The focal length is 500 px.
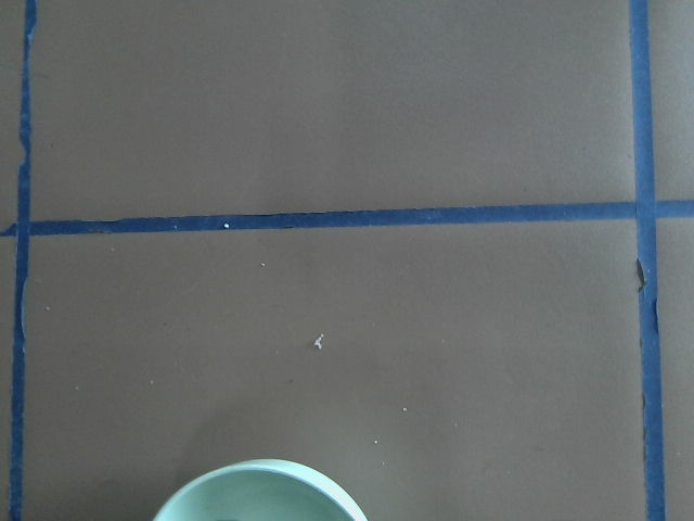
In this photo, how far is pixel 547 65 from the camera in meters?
0.29

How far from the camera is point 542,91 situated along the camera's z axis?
0.29 m

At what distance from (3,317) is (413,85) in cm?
31.5

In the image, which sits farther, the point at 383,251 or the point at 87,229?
the point at 87,229

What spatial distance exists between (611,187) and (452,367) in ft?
0.46

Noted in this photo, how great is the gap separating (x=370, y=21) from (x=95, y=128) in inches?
7.67

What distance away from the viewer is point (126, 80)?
0.34m

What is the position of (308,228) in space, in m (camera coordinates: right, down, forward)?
(-0.025, -0.019, 0.314)

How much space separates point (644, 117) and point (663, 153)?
0.02m

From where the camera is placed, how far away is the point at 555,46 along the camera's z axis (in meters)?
0.29

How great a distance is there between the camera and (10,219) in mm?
345

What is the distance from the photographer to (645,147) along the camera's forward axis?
28.6 cm

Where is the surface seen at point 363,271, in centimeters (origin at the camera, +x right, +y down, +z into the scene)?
(0.9, 0.8, 30.8)

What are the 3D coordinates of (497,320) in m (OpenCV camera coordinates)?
(0.088, 0.036, 0.295)

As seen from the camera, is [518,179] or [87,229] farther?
[87,229]

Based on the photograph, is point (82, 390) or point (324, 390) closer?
point (324, 390)

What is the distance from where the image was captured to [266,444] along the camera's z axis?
0.31 meters

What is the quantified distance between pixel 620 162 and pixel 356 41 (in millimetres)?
173

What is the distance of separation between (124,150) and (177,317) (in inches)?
4.61

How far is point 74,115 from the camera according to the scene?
340 millimetres

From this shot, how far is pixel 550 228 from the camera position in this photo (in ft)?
0.96
